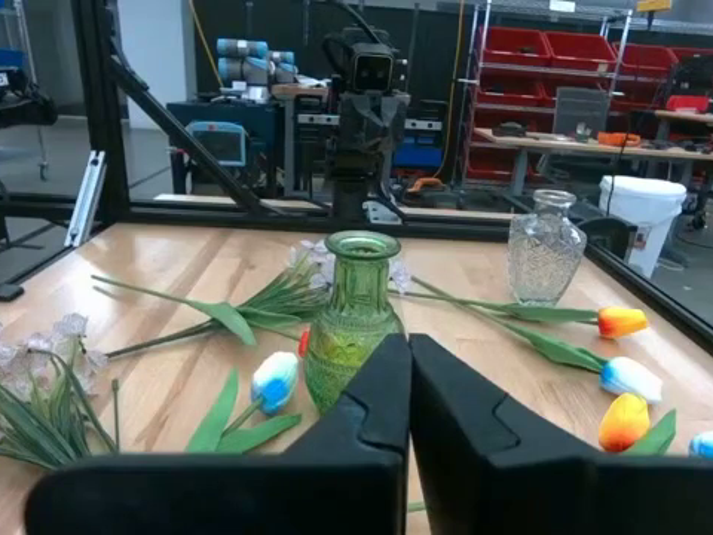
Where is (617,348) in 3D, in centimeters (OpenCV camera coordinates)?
(25.7, 8.0, 46.5)

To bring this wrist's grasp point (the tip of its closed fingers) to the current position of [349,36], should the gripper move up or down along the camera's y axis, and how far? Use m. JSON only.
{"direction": "up", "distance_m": 0.317}

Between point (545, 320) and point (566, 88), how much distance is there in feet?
11.725

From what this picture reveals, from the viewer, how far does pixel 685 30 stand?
4.159m

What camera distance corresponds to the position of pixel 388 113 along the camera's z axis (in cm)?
54.6

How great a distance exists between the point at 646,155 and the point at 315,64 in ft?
9.463

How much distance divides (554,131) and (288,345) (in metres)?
3.635

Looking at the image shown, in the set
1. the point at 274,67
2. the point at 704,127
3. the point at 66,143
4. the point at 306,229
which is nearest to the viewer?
the point at 306,229

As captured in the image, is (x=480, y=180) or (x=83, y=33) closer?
(x=83, y=33)

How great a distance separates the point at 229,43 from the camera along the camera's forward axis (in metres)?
2.567

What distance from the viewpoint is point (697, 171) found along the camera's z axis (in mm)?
3346

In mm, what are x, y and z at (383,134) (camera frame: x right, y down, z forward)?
(31, -147, 531)

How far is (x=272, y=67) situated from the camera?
8.987ft

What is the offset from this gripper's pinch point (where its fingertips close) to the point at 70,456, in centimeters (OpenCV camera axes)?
(-17.9, 9.1, 17.0)

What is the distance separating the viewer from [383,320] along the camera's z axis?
1.052 feet

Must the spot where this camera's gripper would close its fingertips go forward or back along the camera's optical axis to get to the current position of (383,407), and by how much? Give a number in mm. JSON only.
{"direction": "back", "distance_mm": 40}

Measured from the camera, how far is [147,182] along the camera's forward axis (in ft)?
13.339

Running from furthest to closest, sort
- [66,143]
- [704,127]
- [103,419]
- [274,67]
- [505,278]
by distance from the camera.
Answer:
[66,143], [704,127], [274,67], [505,278], [103,419]

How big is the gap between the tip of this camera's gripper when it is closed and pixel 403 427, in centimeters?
4.5

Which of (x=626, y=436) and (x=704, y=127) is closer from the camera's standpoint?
(x=626, y=436)

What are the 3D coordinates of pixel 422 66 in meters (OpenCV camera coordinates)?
(0.580, -1.764, 4.187)

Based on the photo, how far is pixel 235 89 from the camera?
8.713 ft

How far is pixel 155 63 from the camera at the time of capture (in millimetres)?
4891

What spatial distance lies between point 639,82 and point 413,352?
4.786 meters

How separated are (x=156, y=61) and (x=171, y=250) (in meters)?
5.045

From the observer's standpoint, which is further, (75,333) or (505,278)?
(505,278)

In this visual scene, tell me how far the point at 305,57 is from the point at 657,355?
14.738ft
